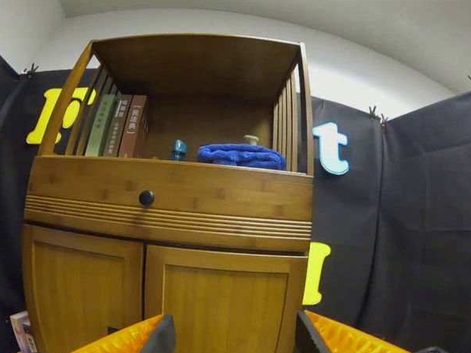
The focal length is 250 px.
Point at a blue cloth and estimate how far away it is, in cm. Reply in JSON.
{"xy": [232, 154], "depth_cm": 47.1}
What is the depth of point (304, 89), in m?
0.49
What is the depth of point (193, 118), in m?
0.80
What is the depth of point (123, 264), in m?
0.39
